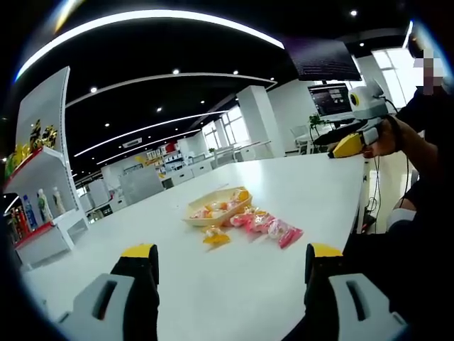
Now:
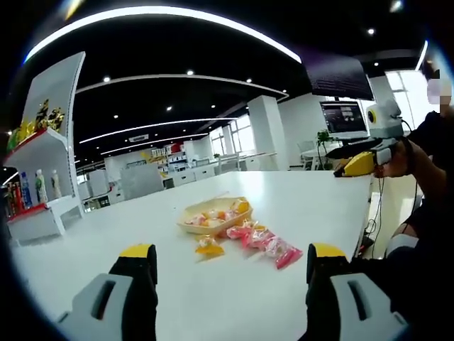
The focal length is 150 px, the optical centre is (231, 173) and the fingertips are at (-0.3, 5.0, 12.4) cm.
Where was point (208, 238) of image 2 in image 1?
[213, 228]
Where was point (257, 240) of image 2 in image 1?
[259, 224]
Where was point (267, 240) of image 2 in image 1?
[269, 223]
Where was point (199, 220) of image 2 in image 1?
[203, 213]
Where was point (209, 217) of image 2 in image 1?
[212, 209]
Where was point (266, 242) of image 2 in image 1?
[268, 225]
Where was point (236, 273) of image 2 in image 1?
[243, 256]
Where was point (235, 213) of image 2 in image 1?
[235, 202]
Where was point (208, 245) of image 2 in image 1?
[214, 235]
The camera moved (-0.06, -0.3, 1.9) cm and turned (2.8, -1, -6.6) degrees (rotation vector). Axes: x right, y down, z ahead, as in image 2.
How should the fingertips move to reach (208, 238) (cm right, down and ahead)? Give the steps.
Match in image 1: (213, 228)
Lens distortion: small
Corrected for the turn = (213, 228) rotated by (-2.8, 1, 6.6) degrees = (209, 234)
Parallax in y = 234 − 238 = -4 px, too small to triangulate
Estimated depth ≈ 27.2 cm
Right of the camera ≈ -4.6 cm
Down from the camera ≈ 12.7 cm
From the fingertips = (right, down, depth) − fingertips = (-4.6, 12.7, 27.2) − (-0.3, 5.0, 12.4) = (-4.3, 7.7, 14.8) cm
Between the fingers? no
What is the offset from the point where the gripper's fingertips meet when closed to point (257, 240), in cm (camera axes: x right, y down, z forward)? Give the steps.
Match in image 1: (259, 224)
Lens distortion: small
Corrected for the turn = (259, 224) rotated by (-2.8, 1, 6.6) degrees = (256, 236)
Parallax in y = 236 − 240 = -4 px, too small to triangulate
Estimated depth ≈ 23.9 cm
Right of the camera ≈ 4.5 cm
Down from the camera ≈ 11.6 cm
From the fingertips = (right, down, depth) − fingertips = (4.5, 11.6, 23.9) − (-0.3, 5.0, 12.4) = (4.8, 6.6, 11.5) cm
Between the fingers? no
